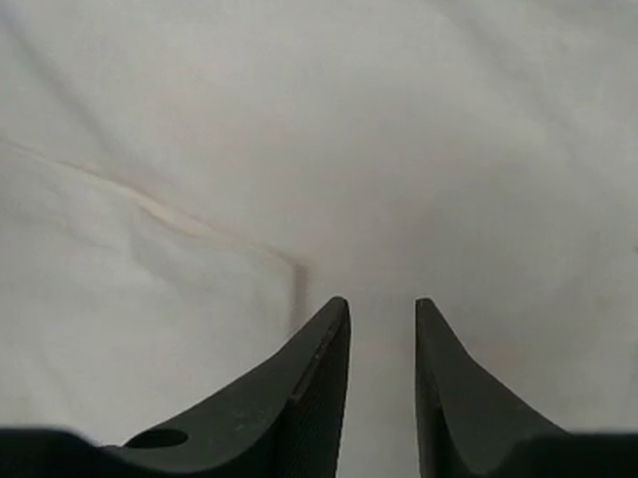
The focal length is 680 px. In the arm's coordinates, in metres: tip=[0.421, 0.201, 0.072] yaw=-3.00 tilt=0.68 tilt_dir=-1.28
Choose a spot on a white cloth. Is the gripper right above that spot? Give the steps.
White cloth: at (374, 42)
Where the gripper would land: (409, 254)
Offset right in the image ≈ -0.010 m
Offset up in the image ≈ 0.061 m
Image right, in the arm's axes = (cos(yaw), sin(yaw)) = (cos(-3.00), sin(-3.00)) = (-0.990, -0.141)
Image up, in the arm's axes = (-sin(yaw), cos(yaw)) = (0.141, -0.990)
Move = offset right × image right + offset up × image up = -0.010 × (-0.990, -0.141) + 0.061 × (0.141, -0.990) = (0.019, -0.059) m
Goal = tip + move = (0.421, 0.201) + (0.019, -0.059) = (0.440, 0.142) m
Length of the move = √(0.019² + (-0.059)²) = 0.062 m
Lined up (within 0.02 m)? 0.062 ≥ 0.02, so no
